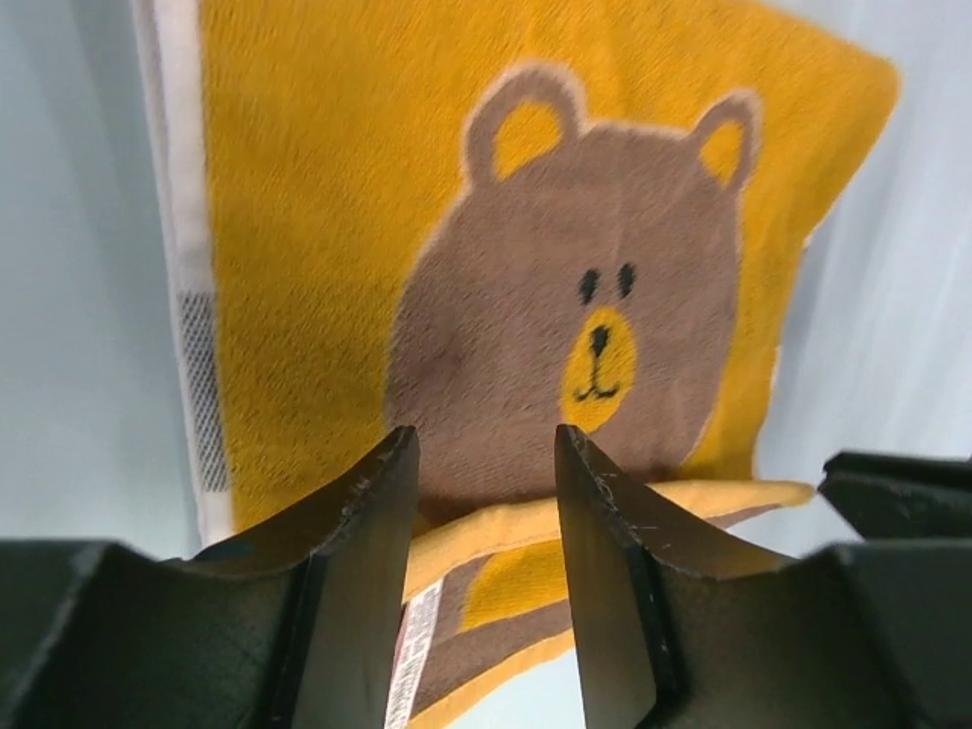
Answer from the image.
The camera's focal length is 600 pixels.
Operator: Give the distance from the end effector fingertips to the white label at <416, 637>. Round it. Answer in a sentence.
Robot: Measured at the fingertips, my distance to the white label at <416, 637> is 7 cm.
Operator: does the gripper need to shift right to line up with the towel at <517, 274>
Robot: Yep.
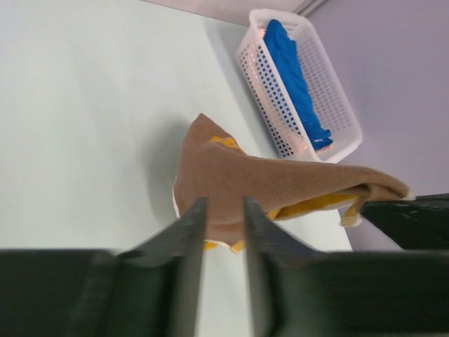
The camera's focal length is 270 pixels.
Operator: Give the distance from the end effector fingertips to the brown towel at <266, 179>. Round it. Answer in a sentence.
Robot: Measured at the fingertips, my distance to the brown towel at <266, 179> is 11 cm.
